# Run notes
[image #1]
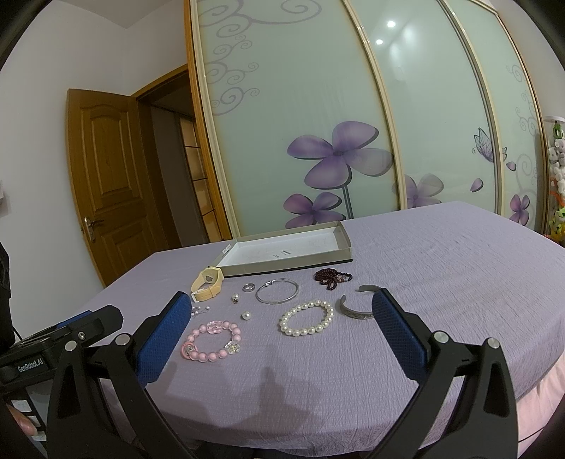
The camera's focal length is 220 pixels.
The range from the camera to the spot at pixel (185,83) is 159.7cm.
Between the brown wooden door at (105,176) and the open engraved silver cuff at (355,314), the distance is 173.8cm.
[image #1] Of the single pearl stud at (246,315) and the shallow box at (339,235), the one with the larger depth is the shallow box.
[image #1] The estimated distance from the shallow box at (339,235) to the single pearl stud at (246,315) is 32.8cm.
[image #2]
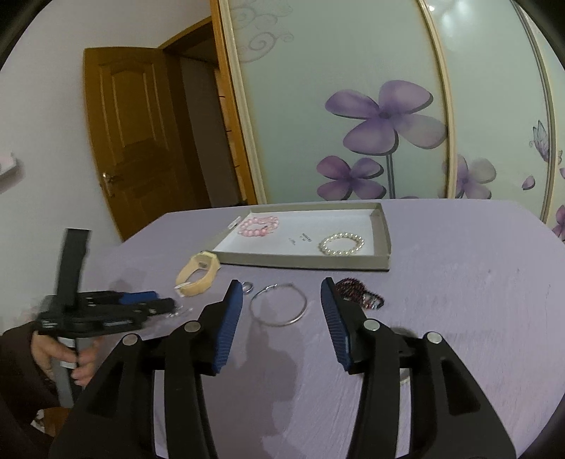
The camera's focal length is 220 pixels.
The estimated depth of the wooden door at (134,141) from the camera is 120.3cm.
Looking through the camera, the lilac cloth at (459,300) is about 18.5cm away.
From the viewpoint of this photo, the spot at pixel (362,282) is 26.2cm away.
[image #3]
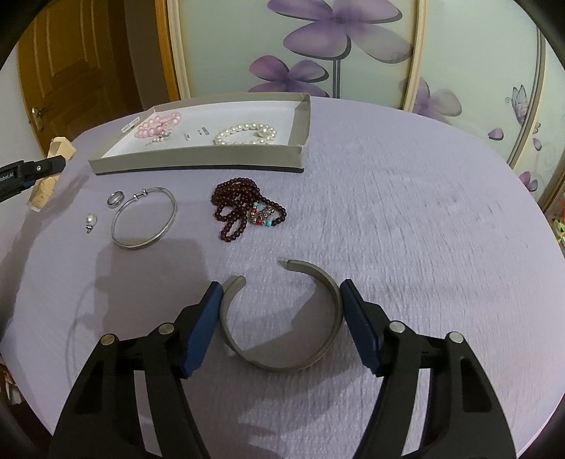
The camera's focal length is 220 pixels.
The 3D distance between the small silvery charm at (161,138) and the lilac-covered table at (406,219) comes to 31.6cm.
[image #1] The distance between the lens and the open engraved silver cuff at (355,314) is 24.9cm.
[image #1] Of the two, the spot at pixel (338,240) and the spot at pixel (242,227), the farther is the spot at pixel (242,227).
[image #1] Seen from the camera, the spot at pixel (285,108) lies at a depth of 86.3cm.
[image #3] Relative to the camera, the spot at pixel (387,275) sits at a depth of 12.7cm.
